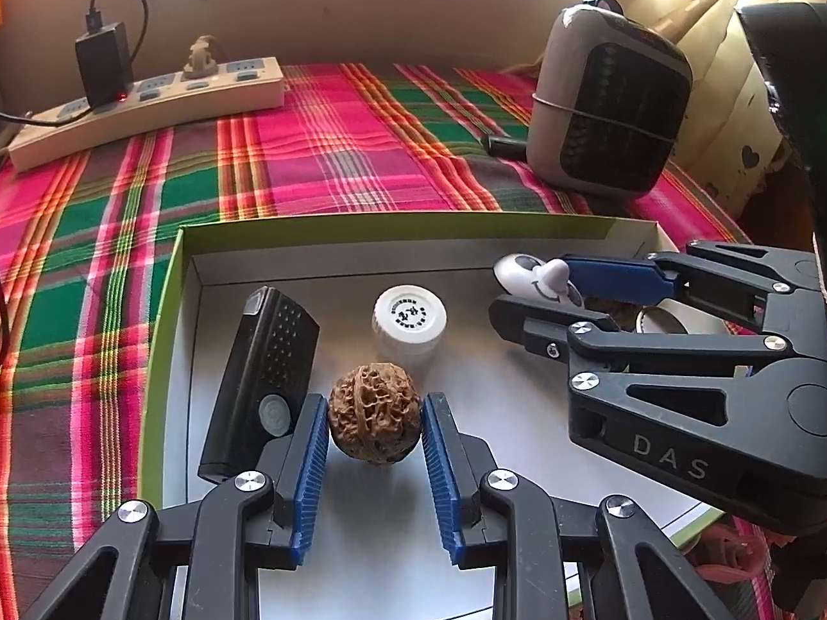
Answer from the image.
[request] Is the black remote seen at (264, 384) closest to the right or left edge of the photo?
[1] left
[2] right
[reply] 1
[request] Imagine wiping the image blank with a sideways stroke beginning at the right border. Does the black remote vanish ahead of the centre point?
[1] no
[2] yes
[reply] 1
